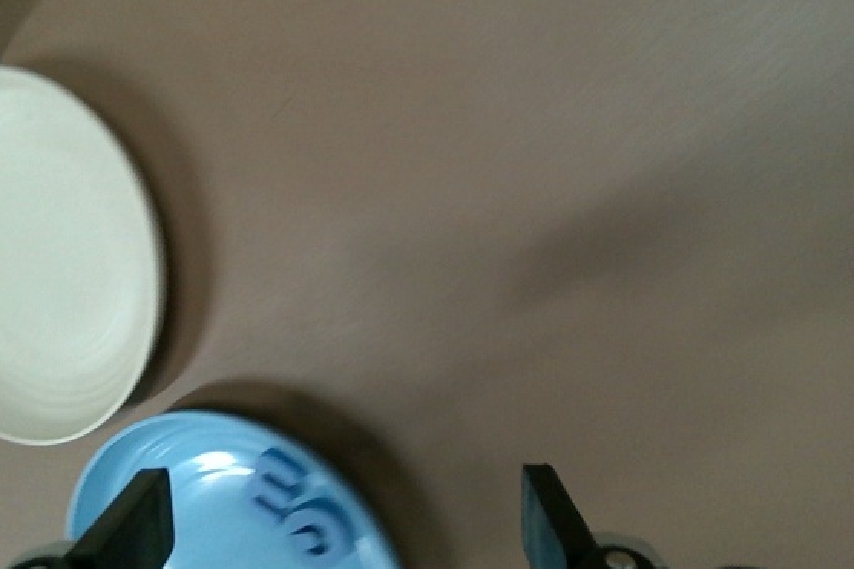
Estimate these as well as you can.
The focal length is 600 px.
Input: Which way should the gripper move sideways to line up with the blue plate at <278, 546>, left or right? Return JSON.
Output: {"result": "left"}
Input: I need the cream plate at <28, 264> at the blue plate at <278, 546>. Do I move it left or right in the picture? Return JSON.
Output: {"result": "right"}
Input: When the blue plate at <278, 546> is moved to the cream plate at <28, 264>, is the motion up or down in the image? Return JSON.
Output: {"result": "up"}
